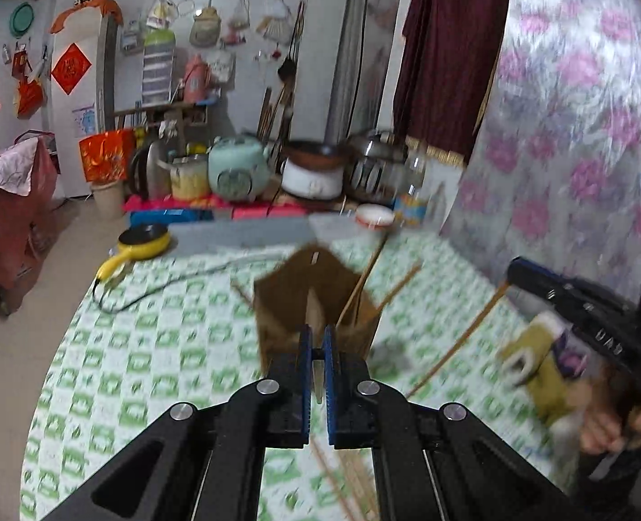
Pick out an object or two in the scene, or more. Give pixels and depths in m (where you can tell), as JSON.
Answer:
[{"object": "green-and-white checked cloth", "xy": [159, 340], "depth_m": 0.389}, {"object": "brown cardboard box", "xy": [317, 304]}]

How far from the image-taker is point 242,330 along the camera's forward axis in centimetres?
44.2

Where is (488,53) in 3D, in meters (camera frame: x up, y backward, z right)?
(0.591, -0.516, 0.479)

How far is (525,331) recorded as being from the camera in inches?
16.09

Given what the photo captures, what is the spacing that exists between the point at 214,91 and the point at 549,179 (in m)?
2.228

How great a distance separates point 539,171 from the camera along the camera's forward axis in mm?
498

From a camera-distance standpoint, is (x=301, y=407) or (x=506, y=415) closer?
(x=301, y=407)

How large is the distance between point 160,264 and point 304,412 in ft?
2.045

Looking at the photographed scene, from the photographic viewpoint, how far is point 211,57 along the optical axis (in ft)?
5.395

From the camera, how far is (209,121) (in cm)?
188.1

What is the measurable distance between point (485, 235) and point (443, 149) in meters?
0.355

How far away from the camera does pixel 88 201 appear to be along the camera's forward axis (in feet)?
5.816

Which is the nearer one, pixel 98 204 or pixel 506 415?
pixel 506 415

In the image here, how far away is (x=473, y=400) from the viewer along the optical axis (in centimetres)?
34.8

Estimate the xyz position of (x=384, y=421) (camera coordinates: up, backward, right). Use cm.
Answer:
(-4.5, -6.7, 1.8)

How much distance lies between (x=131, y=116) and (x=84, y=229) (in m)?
0.975

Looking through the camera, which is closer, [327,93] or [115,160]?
[115,160]

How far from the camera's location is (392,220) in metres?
0.802
